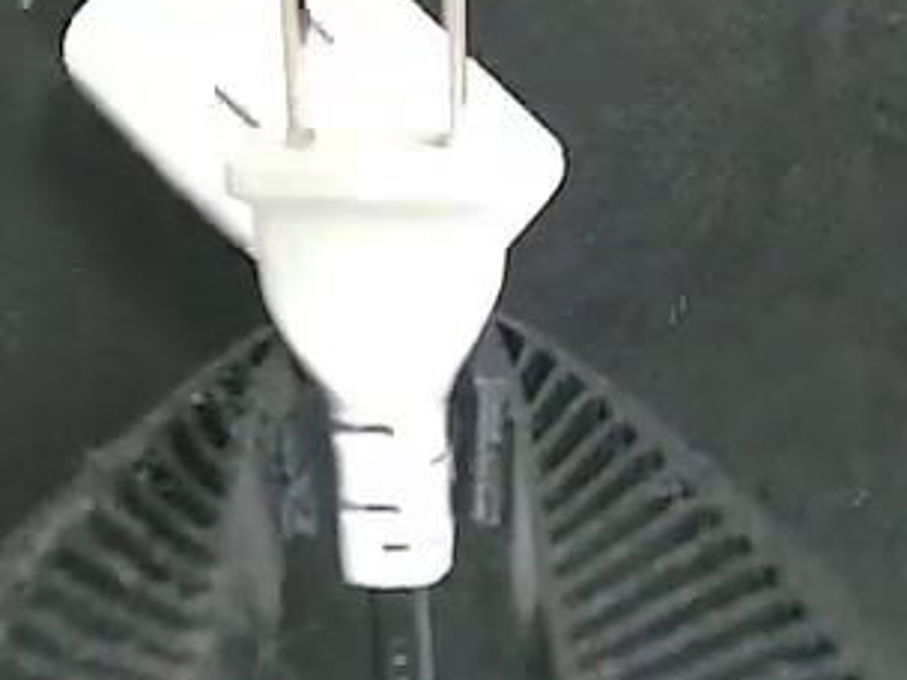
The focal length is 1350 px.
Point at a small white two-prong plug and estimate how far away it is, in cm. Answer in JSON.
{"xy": [386, 237], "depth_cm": 11.0}
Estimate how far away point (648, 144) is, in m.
0.17
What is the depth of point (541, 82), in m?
0.17
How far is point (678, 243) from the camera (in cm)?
17.2
